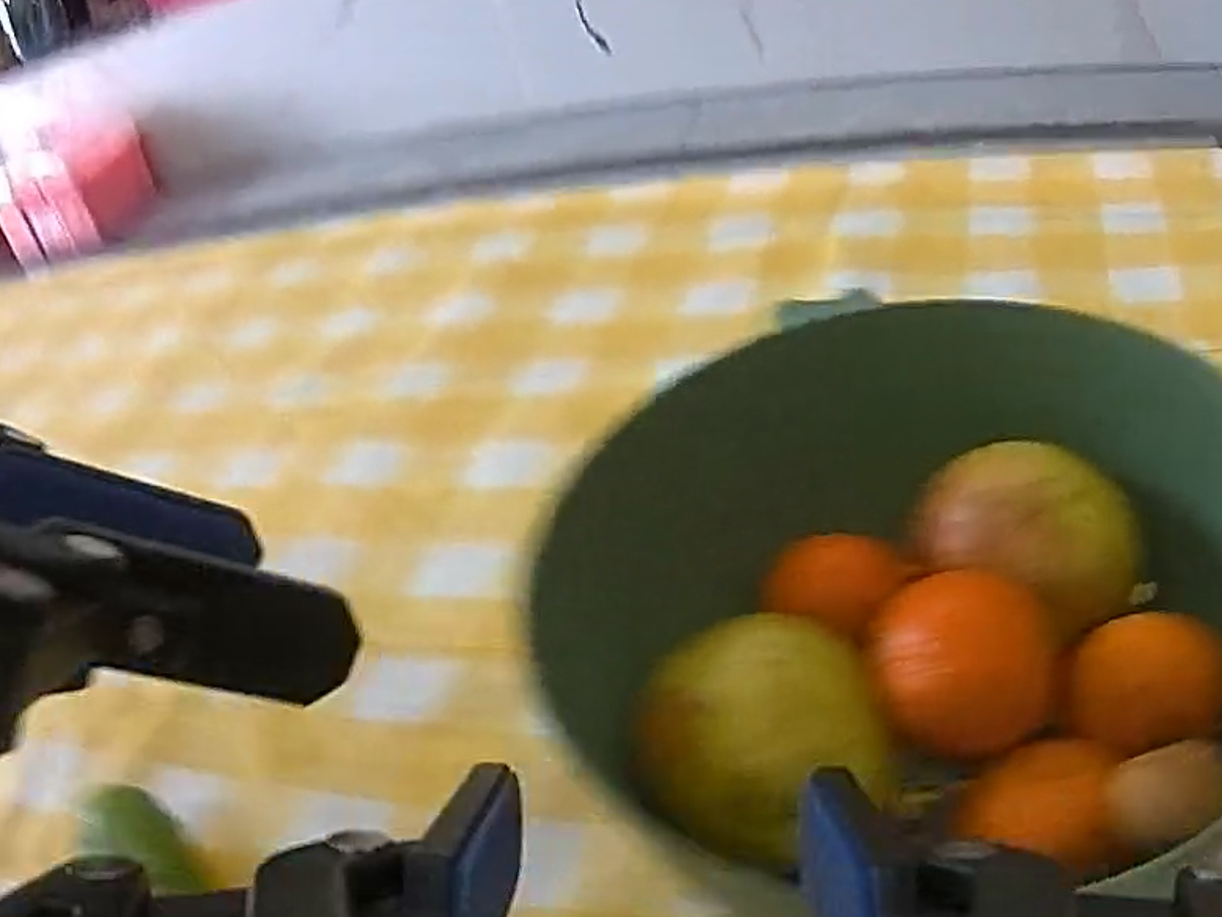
Which one is closer up, the orange at (x=964, y=658) or the cucumber at (x=126, y=820)?

orange

Guess how far the green bowl is from the lens. Measure in centimeters. No need to be exact. Just the number.

34

Let's figure out how wide the orange at (x=964, y=658) is. Measure in centimeters. No need to be exact. Just the number.

4

